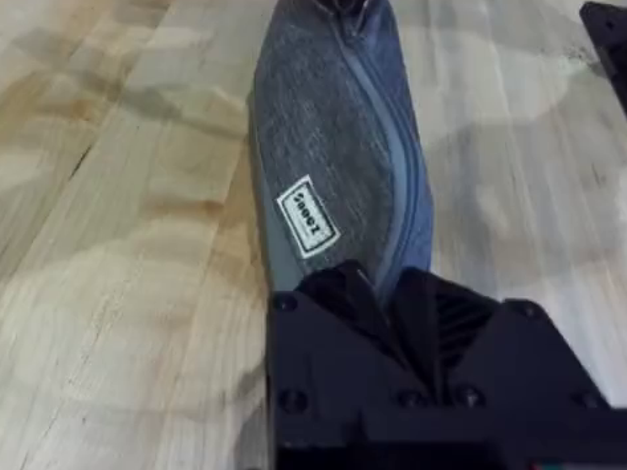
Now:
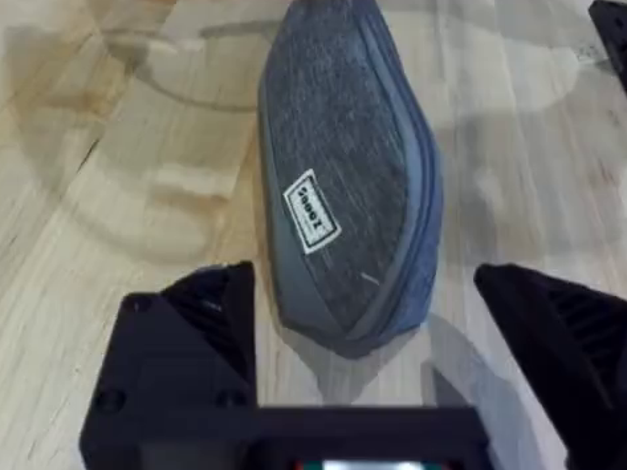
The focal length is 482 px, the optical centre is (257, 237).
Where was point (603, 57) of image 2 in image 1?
[595, 60]
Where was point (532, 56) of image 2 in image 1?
[524, 59]
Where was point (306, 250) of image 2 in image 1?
[304, 255]
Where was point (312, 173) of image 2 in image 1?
[308, 179]
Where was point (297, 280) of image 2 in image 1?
[291, 287]
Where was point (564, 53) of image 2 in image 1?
[555, 57]
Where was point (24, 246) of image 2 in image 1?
[16, 255]
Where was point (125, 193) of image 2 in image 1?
[117, 200]
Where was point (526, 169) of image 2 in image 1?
[520, 172]
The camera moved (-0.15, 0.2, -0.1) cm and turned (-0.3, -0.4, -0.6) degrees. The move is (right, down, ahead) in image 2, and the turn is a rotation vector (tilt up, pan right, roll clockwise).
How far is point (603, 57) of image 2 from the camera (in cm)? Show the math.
Same point in image 1: (595, 60)
Lens distortion: small
Corrected for the turn = (595, 60) rotated by (0.3, 0.4, 0.6) degrees = (603, 60)
Shift in y = 60 − 57 = 3 px, too small to triangulate
Estimated depth ≈ 43.0 cm
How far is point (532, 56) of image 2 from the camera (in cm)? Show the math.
Same point in image 1: (524, 59)
Lens distortion: small
Corrected for the turn = (524, 59) rotated by (0.3, 0.4, 0.6) degrees = (531, 58)
Shift in y = 58 − 56 = 2 px, too small to triangulate
Estimated depth ≈ 41.8 cm
